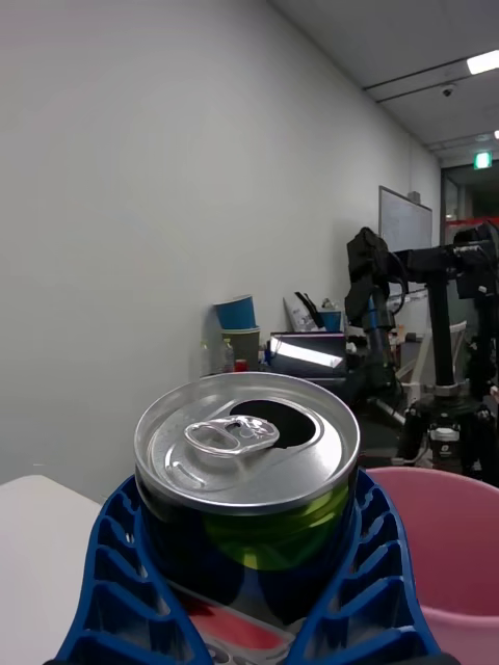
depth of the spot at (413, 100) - 389 centimeters.
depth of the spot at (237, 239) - 216 centimeters.
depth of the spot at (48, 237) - 135 centimeters.
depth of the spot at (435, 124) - 451 centimeters.
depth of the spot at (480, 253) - 68 centimeters.
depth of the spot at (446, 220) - 625 centimeters.
